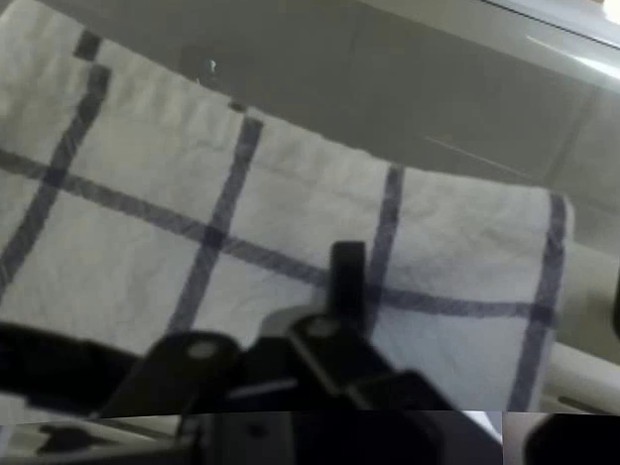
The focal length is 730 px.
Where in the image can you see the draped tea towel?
(205,202)

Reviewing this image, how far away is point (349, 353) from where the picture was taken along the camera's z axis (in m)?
0.11

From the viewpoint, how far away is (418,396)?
106mm

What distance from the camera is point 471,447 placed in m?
0.09

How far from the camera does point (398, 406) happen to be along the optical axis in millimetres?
102
